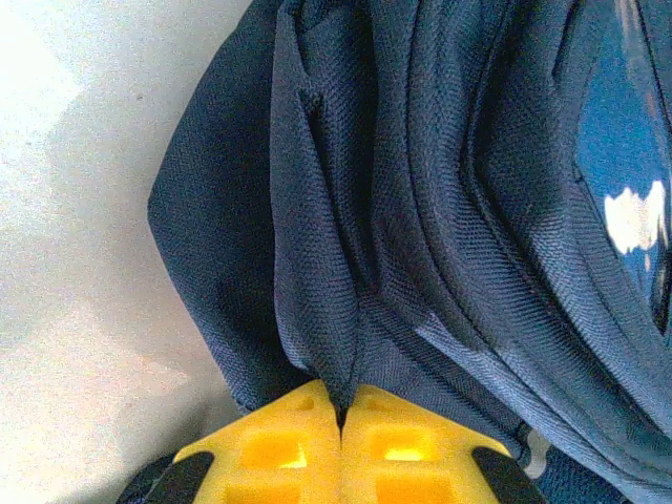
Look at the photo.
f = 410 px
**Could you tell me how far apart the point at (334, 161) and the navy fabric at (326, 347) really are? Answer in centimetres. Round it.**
4 centimetres

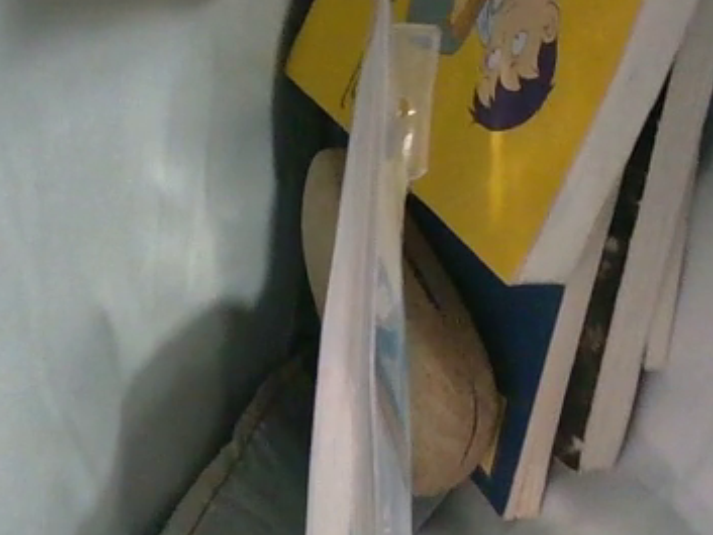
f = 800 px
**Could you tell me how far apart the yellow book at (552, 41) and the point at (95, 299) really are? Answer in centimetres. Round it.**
13 centimetres

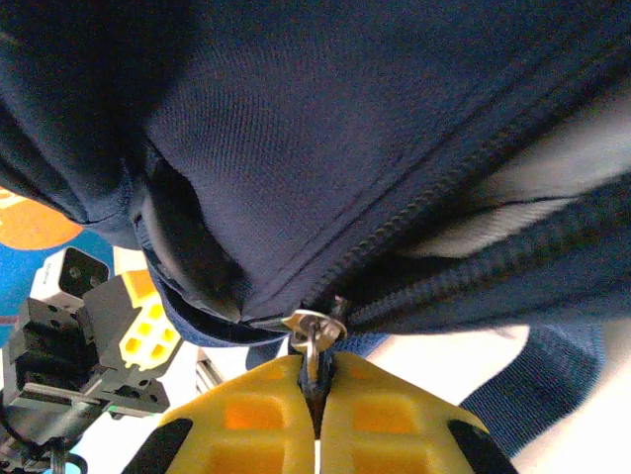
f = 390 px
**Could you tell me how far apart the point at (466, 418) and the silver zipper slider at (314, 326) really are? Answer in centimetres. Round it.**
3 centimetres

